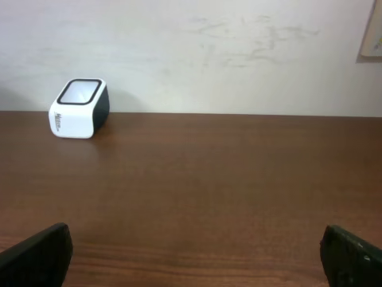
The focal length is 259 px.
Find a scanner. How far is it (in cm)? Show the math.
Pixel: (79, 109)
Edges: (49, 108), (109, 108)
Apparent span = 109 - 49 = 60 px
Real span ~ 12.2 cm
Distance = focal length * real span / apparent span = 259 * 12.2 / 60 = 52.7 cm
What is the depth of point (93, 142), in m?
0.509
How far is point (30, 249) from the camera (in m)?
0.073
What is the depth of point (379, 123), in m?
0.589
